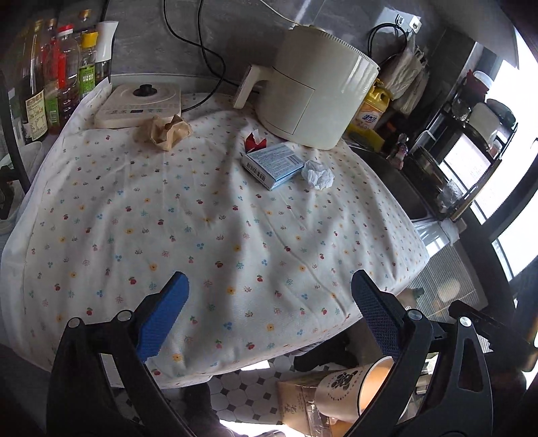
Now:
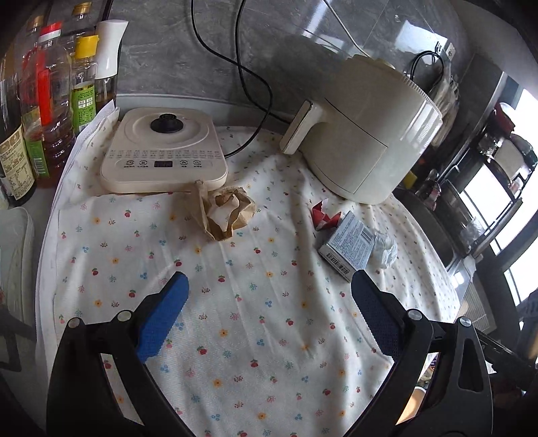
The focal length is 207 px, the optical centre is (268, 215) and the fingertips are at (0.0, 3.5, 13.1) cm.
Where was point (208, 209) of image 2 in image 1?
[160, 134]
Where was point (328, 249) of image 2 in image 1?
[247, 159]
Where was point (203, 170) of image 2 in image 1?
[162, 113]
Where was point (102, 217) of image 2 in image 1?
[91, 140]
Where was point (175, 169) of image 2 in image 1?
[143, 113]
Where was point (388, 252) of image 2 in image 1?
[317, 174]
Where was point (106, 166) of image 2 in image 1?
[98, 114]
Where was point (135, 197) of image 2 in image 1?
[114, 129]
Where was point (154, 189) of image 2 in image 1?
[128, 125]
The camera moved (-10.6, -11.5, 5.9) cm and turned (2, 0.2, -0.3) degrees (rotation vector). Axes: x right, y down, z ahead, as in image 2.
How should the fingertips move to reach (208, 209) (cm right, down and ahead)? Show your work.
In image 1: (160, 134)
Lens distortion: too large to triangulate
Estimated depth ≈ 20.7 cm
Right of the camera ≈ -6.2 cm
Down from the camera ≈ -0.5 cm
Offset = (right, down, depth) − fingertips = (-6.2, -0.5, 20.7) − (0.0, 3.5, 13.1) = (-6.2, -4.0, 7.6) cm
If I closed now, would that point be between the fingertips? no
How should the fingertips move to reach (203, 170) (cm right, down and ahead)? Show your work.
In image 1: (162, 113)
Lens distortion: too large to triangulate
Estimated depth ≈ 24.7 cm
Right of the camera ≈ -8.2 cm
Down from the camera ≈ -5.6 cm
Offset = (right, down, depth) − fingertips = (-8.2, -5.6, 24.7) − (0.0, 3.5, 13.1) = (-8.2, -9.1, 11.6) cm
If I closed now, would that point be between the fingertips? no
